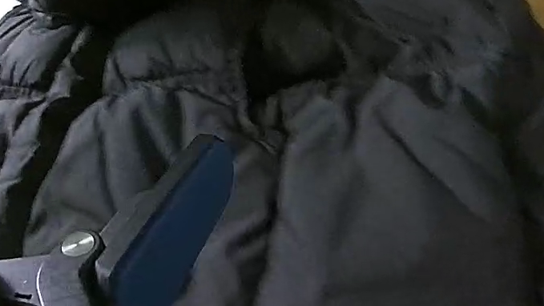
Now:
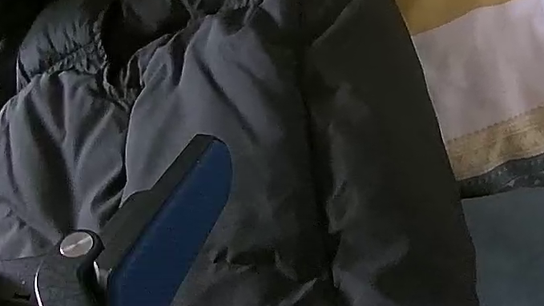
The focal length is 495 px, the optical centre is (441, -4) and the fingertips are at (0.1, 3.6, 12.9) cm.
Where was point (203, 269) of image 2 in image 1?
out of view
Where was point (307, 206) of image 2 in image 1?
[525, 289]
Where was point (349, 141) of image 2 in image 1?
out of view
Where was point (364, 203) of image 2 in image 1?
out of view
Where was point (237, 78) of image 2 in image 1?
[445, 157]
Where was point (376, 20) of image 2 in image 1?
out of view
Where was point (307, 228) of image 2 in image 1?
out of view
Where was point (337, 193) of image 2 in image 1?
out of view
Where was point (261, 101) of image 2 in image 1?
[479, 186]
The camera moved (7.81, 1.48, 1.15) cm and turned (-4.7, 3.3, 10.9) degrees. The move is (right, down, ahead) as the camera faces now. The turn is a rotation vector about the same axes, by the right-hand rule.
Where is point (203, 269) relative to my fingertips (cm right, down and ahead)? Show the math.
In image 1: out of view, so can't triangulate
Depth by eye: about 12.6 cm
Right of the camera: about -7.5 cm
Down from the camera: about 8.7 cm
From the fingertips = (right, down, depth) - fingertips = (-7.5, 8.7, 12.6) - (0.1, 3.6, 12.9) = (-7.6, 5.1, -0.3) cm
Between the fingers? no
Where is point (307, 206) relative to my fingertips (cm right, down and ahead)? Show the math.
In image 1: (525, 289)
Lens distortion: too large to triangulate
Depth by eye: about 14.0 cm
Right of the camera: about -4.2 cm
Down from the camera: about 6.5 cm
From the fingertips = (right, down, depth) - fingertips = (-4.2, 6.5, 14.0) - (0.1, 3.6, 12.9) = (-4.3, 2.9, 1.1) cm
Between the fingers? no
